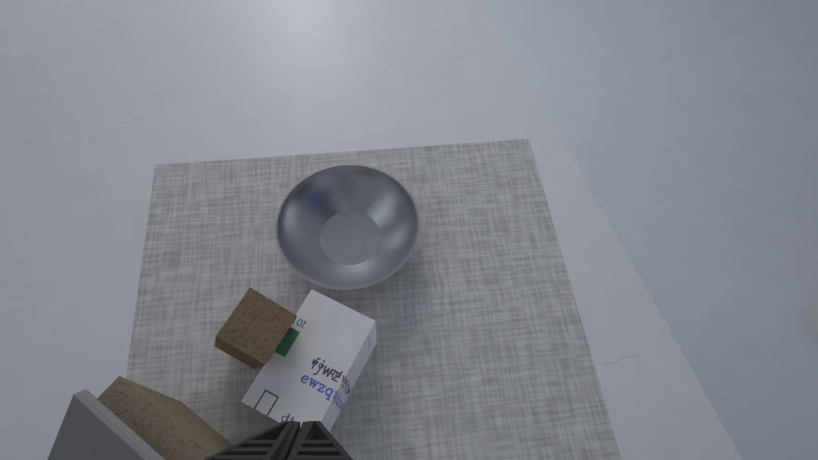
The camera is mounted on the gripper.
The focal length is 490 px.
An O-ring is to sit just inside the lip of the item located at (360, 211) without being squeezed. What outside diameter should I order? Approximately 12.9 cm
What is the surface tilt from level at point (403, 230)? Approximately 39 degrees
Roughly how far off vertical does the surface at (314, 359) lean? Approximately 90 degrees
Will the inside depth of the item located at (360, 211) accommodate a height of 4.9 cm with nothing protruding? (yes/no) No
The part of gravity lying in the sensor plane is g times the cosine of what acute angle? Approximately 62 degrees
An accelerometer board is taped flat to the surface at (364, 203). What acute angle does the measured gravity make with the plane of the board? Approximately 58 degrees
